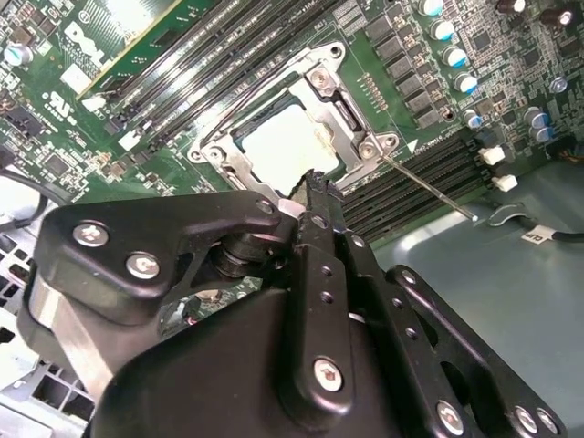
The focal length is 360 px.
> Not the pixel distance, the real one: how far is the surface at (117, 359) from the surface at (481, 402)? Report lengths in meters.
Around 0.081m, point to point.
> Not the pixel distance, the real one: how far is the surface at (265, 327) from the surface at (67, 287)? Report lengths in meters.
Around 0.038m, point to point.
> Not the pixel distance, the real one: how far is the surface at (513, 290) from the surface at (181, 47)? Report lengths in meters.
Around 0.194m, point to point.
> Is the surface at (117, 359) more than 0.1m from where the picture was taken? Yes or no?
no
> How much distance separates the camera from the surface at (67, 287)? Report lengths in meters.
The camera is 0.066m from the surface at (67, 287).
> How far does the surface at (513, 290) lie from the point of view of this shot? Report lengths in meters.
Close to 0.168m.
> I want to know how far the surface at (286, 192) is from the camera. Report lengths in meters.
0.209m from the camera.
> Find the distance between the surface at (481, 402) and the camera. Report lengths in meters.
It's roughly 0.085m from the lens.
